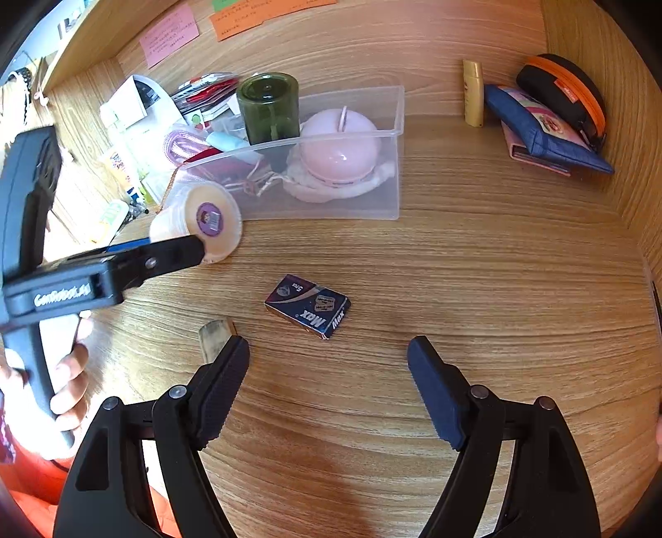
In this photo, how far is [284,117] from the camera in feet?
0.47

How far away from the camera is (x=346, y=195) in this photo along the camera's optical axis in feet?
0.59

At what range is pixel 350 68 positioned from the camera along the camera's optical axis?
29.4cm

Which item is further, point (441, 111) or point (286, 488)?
point (441, 111)

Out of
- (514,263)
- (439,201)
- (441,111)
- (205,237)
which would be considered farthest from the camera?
(441,111)

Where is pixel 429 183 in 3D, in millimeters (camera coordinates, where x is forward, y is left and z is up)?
(208, -93, 82)

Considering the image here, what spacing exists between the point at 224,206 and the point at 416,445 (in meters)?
0.20

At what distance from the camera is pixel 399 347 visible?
4.97 inches

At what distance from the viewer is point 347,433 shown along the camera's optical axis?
10.4 cm

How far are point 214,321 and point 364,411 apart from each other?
0.348ft

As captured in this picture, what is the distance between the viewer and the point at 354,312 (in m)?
0.15

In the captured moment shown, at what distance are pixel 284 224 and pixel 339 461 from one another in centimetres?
18.3

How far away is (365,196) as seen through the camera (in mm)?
177

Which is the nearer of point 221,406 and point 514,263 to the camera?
point 221,406

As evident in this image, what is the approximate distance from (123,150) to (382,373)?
0.49 metres

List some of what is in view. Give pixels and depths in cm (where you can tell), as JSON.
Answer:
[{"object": "small tan tile", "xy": [213, 335], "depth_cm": 14.4}, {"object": "small dark blue box", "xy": [308, 306], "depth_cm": 14.7}, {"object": "gold tube", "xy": [474, 93], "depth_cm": 23.4}, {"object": "blue pouch", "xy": [542, 133]}]

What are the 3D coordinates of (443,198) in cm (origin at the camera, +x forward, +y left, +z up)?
(19.3, -9.7, 6.5)

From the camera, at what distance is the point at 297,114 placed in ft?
0.50
